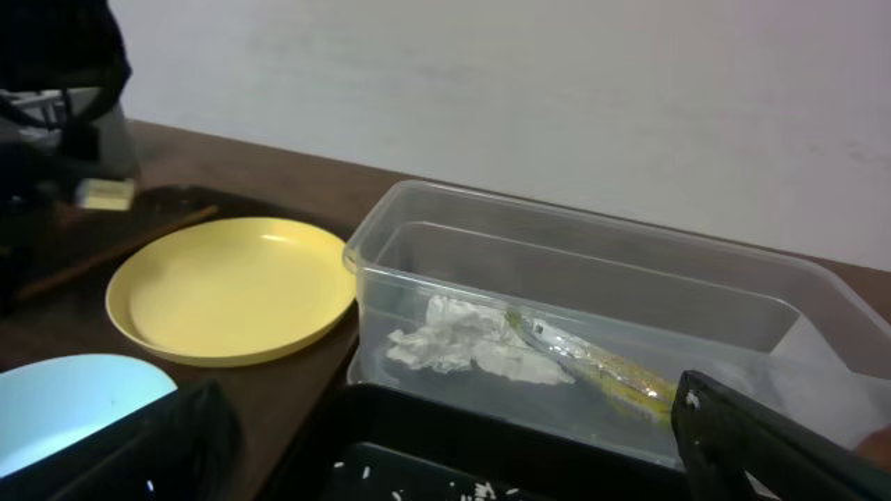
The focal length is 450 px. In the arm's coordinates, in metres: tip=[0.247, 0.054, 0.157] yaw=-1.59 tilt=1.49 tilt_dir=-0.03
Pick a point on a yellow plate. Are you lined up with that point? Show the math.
Yellow plate: pixel (233, 291)
Spot straight below the gripper: below the picture
Gap right in the picture ≈ -0.157 m
Gap up in the picture ≈ 0.236 m
Picture right, in the arm's axes = (cos(yaw), sin(yaw)) = (cos(-1.59), sin(-1.59)) = (-0.019, -1.000)
Picture up, in the arm's axes = (-sin(yaw), cos(yaw)) = (1.000, -0.019)
Move = gap right * picture right + gap up * picture up = -0.157 * (-0.019, -1.000) + 0.236 * (1.000, -0.019) = (0.239, 0.153) m
Goal = tip + move = (0.247, 0.054) + (0.239, 0.153) = (0.486, 0.207) m
Length of the move = sqrt(0.239^2 + 0.153^2) = 0.284 m
Lined up (within 0.02 m)? 0.284 >= 0.02, so no
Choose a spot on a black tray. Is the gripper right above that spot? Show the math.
Black tray: pixel (435, 450)
Spot straight below the gripper: below the picture
Gap right in the picture ≈ 0.010 m
Gap up in the picture ≈ 0.103 m
Picture right, in the arm's axes = (cos(yaw), sin(yaw)) = (cos(-1.59), sin(-1.59)) = (-0.019, -1.000)
Picture up, in the arm's axes = (-sin(yaw), cos(yaw)) = (1.000, -0.019)
Move = gap right * picture right + gap up * picture up = 0.010 * (-0.019, -1.000) + 0.103 * (1.000, -0.019) = (0.103, -0.012) m
Goal = tip + move = (0.247, 0.054) + (0.103, -0.012) = (0.350, 0.042) m
Length of the move = sqrt(0.103^2 + (-0.012)^2) = 0.104 m
Lined up (within 0.02 m)? 0.104 >= 0.02, so no
